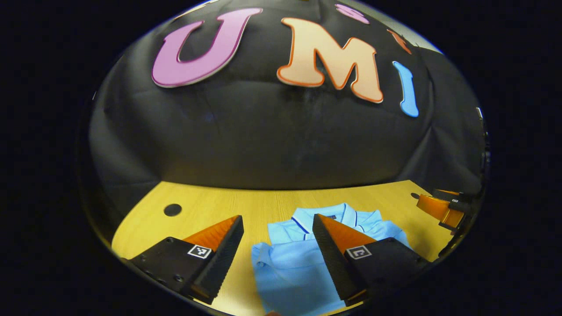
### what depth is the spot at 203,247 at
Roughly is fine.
Depth: 7 cm.

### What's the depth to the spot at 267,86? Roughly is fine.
Roughly 26 cm.

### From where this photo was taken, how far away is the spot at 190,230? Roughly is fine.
It's about 20 cm away.

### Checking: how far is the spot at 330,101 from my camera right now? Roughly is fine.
Depth: 29 cm.

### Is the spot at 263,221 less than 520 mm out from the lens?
Yep.

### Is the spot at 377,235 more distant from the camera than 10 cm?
Yep.

